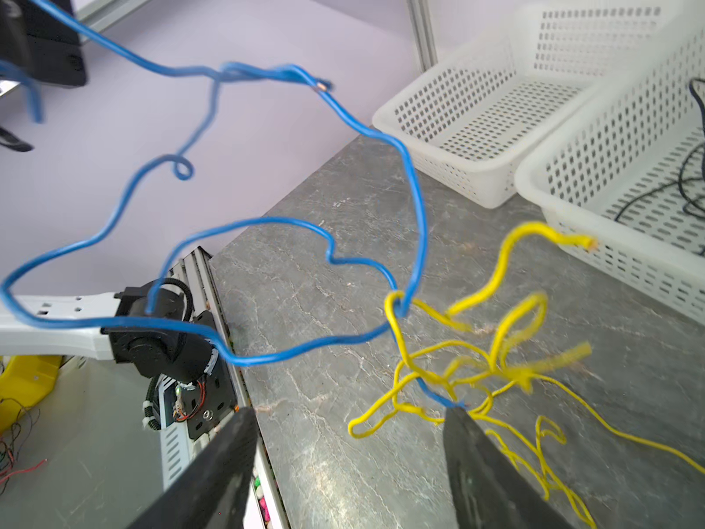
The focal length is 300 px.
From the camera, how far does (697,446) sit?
0.22 meters

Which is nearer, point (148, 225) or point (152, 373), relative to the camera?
point (152, 373)

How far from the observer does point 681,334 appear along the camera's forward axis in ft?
0.84

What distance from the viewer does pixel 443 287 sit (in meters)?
0.38

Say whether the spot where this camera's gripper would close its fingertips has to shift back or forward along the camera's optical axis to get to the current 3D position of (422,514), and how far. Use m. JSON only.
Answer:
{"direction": "forward", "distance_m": 0.165}

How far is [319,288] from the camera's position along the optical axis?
46.2 centimetres

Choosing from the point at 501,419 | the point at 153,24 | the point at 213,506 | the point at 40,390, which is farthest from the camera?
the point at 40,390

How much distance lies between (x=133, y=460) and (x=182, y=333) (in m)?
0.19

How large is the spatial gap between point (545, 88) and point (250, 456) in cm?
64.9

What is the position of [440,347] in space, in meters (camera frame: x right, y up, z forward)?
(0.097, -0.085, 0.331)

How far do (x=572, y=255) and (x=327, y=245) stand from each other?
34.0cm

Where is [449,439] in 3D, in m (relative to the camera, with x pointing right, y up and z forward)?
(0.030, -0.051, 0.095)

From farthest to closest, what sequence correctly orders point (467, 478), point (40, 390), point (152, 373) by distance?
1. point (40, 390)
2. point (152, 373)
3. point (467, 478)

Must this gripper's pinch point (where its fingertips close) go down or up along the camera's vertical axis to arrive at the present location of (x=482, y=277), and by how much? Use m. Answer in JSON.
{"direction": "up", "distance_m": 0.033}

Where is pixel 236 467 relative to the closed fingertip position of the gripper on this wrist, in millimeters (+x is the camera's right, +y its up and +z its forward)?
(-25, 3, -26)

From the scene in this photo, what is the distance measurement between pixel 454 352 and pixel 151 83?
630mm

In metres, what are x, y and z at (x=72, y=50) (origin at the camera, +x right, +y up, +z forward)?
(-0.159, 0.114, 0.162)

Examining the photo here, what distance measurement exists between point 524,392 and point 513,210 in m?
0.22

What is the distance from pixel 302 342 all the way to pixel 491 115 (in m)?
0.48

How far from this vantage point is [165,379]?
487 mm

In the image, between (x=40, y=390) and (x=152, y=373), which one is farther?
(x=40, y=390)

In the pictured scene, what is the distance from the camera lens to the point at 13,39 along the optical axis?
12.7cm

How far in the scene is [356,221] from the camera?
51.7 centimetres

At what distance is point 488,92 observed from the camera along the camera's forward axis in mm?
542

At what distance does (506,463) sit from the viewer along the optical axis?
7.6 centimetres

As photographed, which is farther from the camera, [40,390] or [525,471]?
[40,390]

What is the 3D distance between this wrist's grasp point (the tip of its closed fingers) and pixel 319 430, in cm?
27.4
